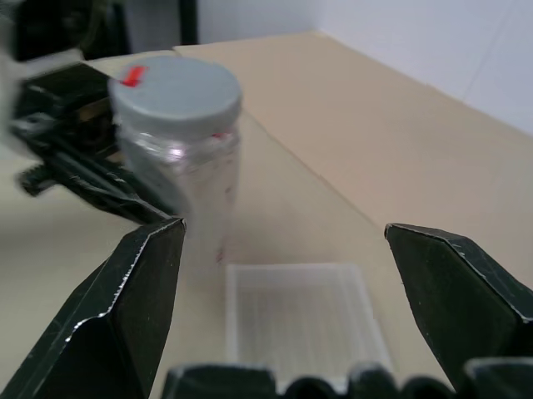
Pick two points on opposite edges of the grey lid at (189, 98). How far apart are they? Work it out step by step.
Real size ~ 5.4 cm
Edges: (109, 90), (240, 104)
Apparent size = sqrt((240 - 109)**2 + (104 - 90)**2) = 132 px
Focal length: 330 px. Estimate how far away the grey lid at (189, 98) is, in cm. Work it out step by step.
Distance from the camera = focal length * real size / apparent size = 330 * 5.4 / 132 = 13.5 cm
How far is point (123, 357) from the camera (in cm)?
6.2
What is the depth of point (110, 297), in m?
0.060
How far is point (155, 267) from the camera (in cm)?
7.6
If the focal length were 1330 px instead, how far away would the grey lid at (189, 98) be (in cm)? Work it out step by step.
Distance from the camera = focal length * real size / apparent size = 1330 * 5.4 / 132 = 54.4 cm
